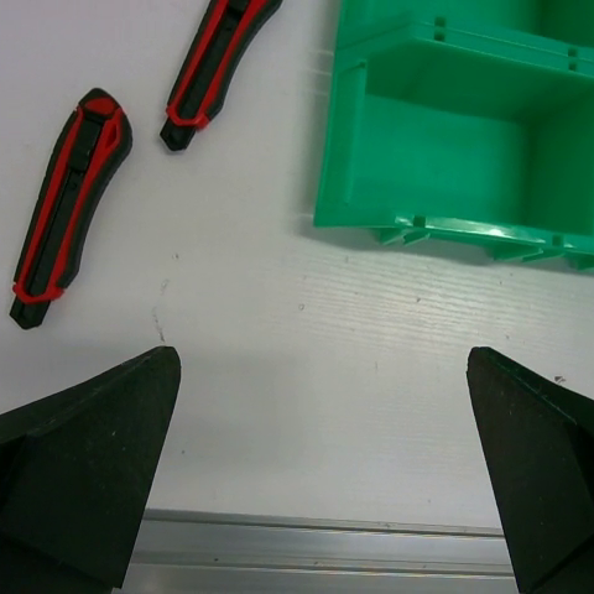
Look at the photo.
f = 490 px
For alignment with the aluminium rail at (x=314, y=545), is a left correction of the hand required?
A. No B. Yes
B
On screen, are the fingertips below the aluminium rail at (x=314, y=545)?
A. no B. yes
A
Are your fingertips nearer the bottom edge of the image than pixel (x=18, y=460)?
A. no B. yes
A
